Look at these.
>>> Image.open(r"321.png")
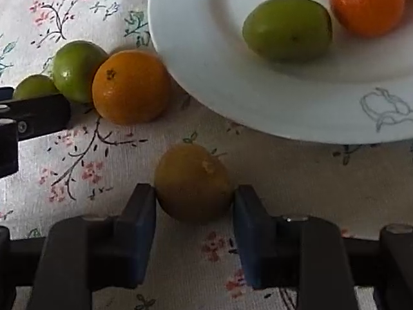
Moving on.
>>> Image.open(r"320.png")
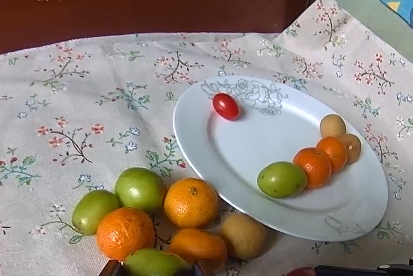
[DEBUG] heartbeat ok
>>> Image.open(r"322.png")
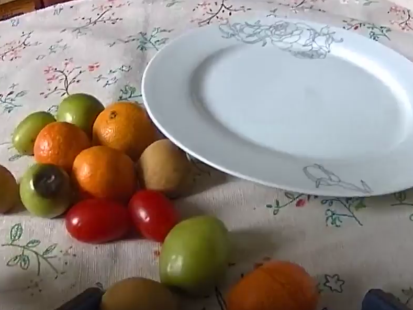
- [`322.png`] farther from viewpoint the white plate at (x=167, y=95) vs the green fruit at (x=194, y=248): the white plate
